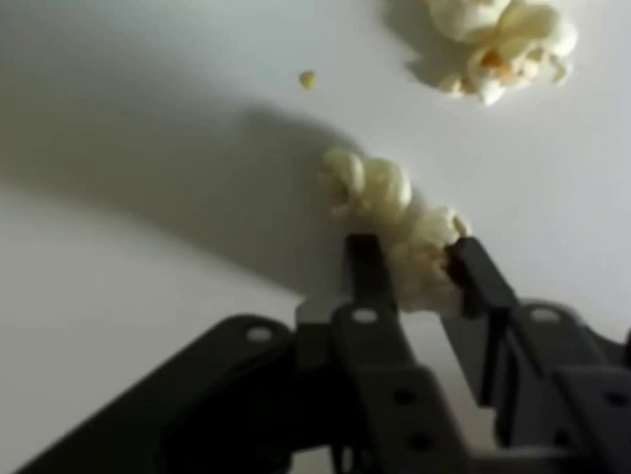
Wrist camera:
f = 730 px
Prompt: Measure the straight-line distance from the spot at (x=377, y=192) to the spot at (x=106, y=395). Measure in cm.
Response: They're about 8.2 centimetres apart.

Prompt: Range to the spot at (x=264, y=291) in cm?
Response: Roughly 17.3 centimetres.

Prompt: How far is the spot at (x=106, y=395) from me, looking through this camera in cm?
Response: It's 17.7 centimetres away.

